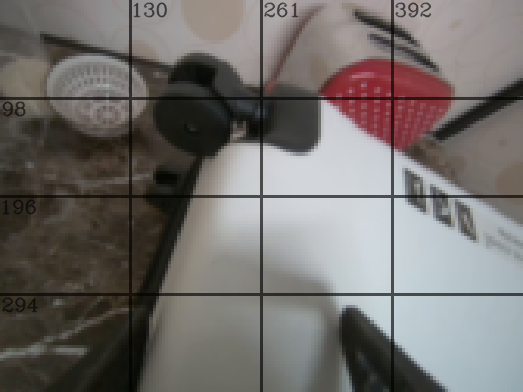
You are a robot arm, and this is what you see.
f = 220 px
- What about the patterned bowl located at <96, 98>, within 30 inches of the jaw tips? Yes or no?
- yes
